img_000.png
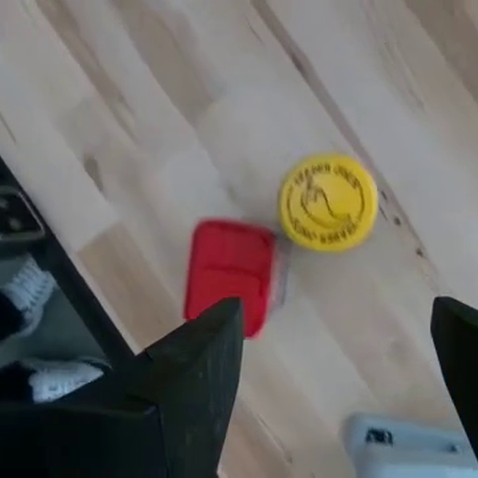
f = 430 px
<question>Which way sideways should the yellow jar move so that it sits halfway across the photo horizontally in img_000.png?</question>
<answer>Left.</answer>
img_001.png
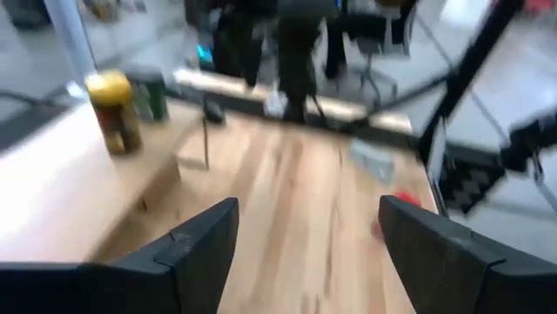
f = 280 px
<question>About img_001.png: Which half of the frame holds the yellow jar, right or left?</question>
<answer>Left.</answer>
